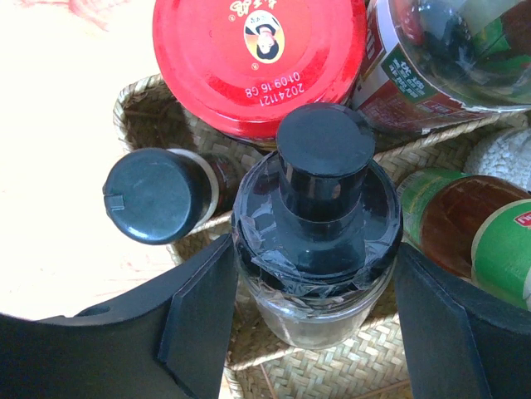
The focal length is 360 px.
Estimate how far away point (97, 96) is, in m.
0.244
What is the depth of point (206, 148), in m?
0.246
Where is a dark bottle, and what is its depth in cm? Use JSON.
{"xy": [318, 218], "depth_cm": 9.8}
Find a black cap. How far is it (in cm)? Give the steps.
Position in the image: (152, 191)
Opposite edges: (104, 198), (202, 193)
Apparent size = √((202 − 104)² + (198 − 193)²) = 98 px
Actual size ≈ 4.0 cm
Distance from the camera = focal length × actual size / apparent size = 360 × 4.0 / 98 = 14.7 cm
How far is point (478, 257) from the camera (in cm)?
12.3
